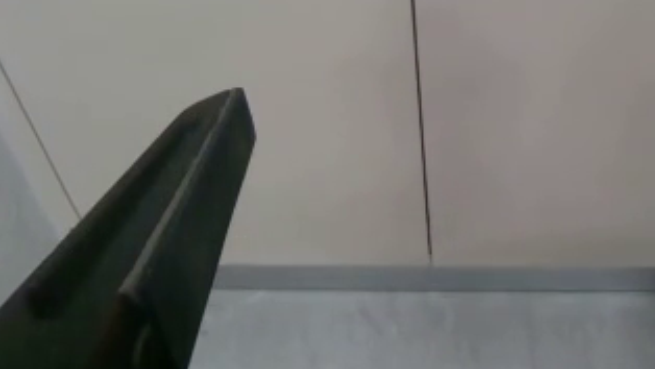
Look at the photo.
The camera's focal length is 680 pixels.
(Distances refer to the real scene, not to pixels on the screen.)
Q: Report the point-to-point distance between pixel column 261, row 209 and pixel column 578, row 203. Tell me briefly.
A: Just about 0.330 meters.
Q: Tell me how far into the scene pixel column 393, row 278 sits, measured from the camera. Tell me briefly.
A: Around 0.865 meters.
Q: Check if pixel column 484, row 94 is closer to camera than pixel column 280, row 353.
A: Yes.
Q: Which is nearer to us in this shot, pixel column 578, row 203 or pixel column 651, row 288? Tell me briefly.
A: Pixel column 578, row 203 is closer.
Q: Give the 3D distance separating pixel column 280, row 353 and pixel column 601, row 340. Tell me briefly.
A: They're about 0.385 meters apart.
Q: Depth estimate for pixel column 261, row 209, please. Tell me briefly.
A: Looks like 0.744 meters.
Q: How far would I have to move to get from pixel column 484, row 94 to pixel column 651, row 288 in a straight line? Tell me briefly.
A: 0.396 meters
